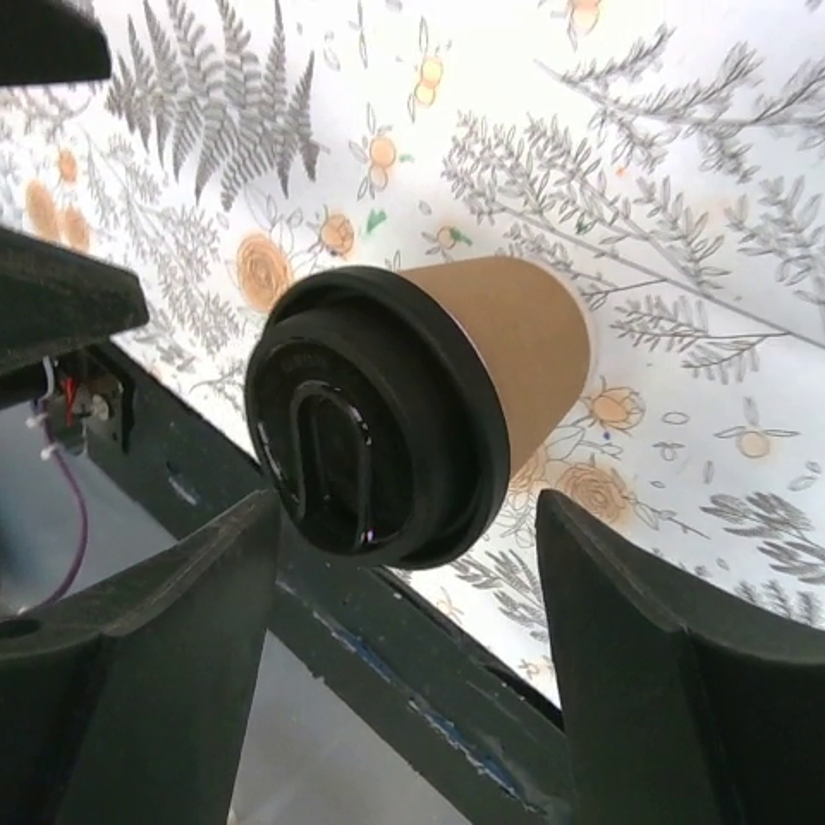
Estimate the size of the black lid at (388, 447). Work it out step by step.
Actual span ≈ 8.4 cm
Opposite edges: (306, 281), (446, 562)
Apparent span = sqrt((446 - 306)^2 + (562 - 281)^2) = 314 px
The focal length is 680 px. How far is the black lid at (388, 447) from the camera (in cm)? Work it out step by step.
Distance from the camera = focal length * actual span / apparent span = 680 * 8.4 / 314 = 18.2 cm
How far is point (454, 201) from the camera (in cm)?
25.4
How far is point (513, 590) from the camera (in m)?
0.31
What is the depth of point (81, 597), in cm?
8.9
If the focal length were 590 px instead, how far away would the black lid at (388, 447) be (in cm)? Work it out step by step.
Distance from the camera = focal length * actual span / apparent span = 590 * 8.4 / 314 = 15.8 cm
